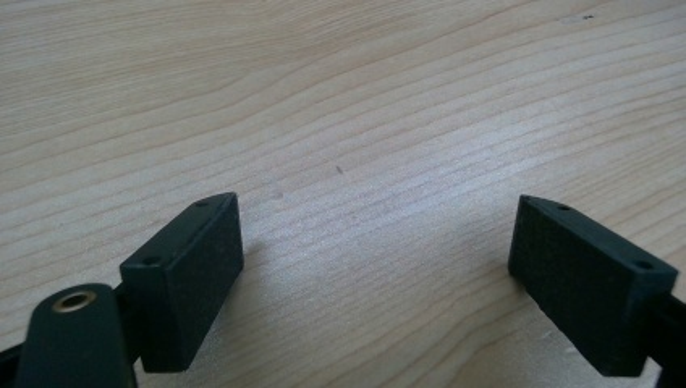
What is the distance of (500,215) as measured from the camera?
0.377 feet

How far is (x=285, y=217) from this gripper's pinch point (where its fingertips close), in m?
0.028

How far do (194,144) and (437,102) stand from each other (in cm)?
9.2

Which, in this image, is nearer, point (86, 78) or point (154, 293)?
point (154, 293)

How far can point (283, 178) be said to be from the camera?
120 mm

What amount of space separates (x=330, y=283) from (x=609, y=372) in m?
0.067

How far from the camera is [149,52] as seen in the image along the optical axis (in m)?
0.147

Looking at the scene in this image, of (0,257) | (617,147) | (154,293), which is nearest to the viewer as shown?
(154,293)

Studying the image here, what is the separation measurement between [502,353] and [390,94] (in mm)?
96

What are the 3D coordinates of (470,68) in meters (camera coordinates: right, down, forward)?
(0.052, -0.052, 0.144)

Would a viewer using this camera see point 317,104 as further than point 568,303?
Yes

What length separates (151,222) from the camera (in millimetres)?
113

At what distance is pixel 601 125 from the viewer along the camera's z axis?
0.132 m

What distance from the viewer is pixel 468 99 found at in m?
0.137

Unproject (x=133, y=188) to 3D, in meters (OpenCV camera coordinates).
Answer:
(-0.071, -0.002, 0.118)

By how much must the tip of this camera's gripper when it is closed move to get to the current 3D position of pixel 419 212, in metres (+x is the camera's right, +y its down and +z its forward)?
(0.016, -0.001, 0.002)

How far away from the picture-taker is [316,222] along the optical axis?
114 mm

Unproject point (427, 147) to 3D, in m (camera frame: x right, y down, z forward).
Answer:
(0.030, -0.017, 0.126)

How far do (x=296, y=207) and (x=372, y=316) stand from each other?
0.042m

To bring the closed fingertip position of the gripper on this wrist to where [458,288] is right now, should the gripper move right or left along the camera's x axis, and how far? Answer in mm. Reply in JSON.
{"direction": "right", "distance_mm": 25}

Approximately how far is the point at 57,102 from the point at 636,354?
190 mm

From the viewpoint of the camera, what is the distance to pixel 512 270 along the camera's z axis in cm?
10.6

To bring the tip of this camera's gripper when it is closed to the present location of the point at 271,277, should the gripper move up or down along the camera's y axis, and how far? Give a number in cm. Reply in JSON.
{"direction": "down", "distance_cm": 1.8}

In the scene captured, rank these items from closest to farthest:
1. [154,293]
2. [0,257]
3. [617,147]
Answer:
[154,293] < [0,257] < [617,147]

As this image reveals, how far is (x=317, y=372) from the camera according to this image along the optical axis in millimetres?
95
